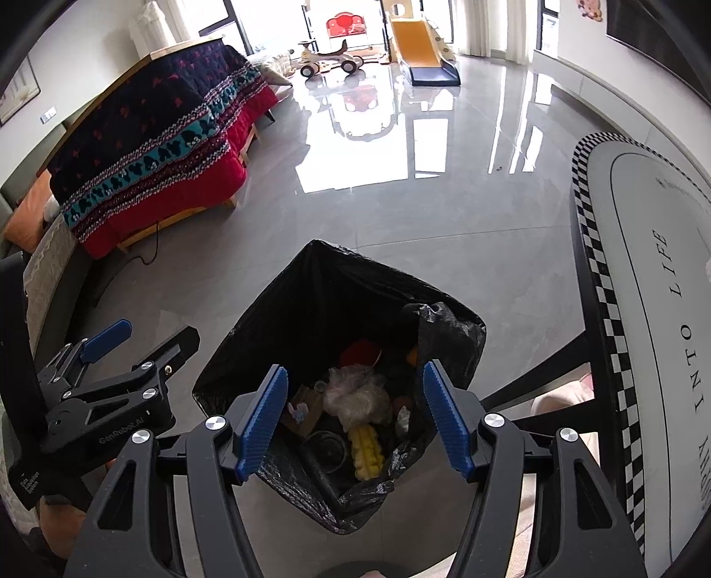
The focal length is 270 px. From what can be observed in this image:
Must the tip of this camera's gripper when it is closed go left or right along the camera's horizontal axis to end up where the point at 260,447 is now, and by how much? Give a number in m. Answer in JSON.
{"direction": "left", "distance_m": 0.033}

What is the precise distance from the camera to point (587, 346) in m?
0.141

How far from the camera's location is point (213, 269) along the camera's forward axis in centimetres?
77.2

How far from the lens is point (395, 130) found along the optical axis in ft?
3.458

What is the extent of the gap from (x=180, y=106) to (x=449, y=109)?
1280 millimetres

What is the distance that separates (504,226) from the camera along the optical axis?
2.264 feet

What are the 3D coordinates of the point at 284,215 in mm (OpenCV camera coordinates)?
(-233, -273, 839)

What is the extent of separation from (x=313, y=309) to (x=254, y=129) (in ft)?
4.065

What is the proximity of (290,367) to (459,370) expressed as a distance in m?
0.312

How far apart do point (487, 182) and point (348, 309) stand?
27.14 inches

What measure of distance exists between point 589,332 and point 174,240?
3.946ft

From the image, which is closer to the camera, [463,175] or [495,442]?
[495,442]

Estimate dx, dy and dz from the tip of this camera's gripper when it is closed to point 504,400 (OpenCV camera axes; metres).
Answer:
(0.205, 0.103, 0.192)

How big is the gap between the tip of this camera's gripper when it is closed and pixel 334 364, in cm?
42.3

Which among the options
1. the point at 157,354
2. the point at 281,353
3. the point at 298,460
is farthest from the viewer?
the point at 281,353

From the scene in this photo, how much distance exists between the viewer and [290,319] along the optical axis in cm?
46.5

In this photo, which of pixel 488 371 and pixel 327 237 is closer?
pixel 488 371

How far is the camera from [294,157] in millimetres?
1040

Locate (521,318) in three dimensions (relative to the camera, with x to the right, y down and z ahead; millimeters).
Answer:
(386, 43, 551)

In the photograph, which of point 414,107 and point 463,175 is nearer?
point 463,175

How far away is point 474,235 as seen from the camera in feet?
2.257

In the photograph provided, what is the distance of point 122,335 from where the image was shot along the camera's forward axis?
0.166 metres

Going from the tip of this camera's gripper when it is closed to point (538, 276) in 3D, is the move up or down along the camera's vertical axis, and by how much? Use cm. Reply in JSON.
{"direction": "up", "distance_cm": 9.7}

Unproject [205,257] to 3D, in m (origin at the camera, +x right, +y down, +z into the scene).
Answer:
(-0.503, -0.143, 0.810)

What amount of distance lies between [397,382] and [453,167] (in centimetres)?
77.3

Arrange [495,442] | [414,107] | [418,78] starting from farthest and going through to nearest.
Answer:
[418,78]
[414,107]
[495,442]

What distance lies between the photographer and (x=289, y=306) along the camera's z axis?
0.457 m
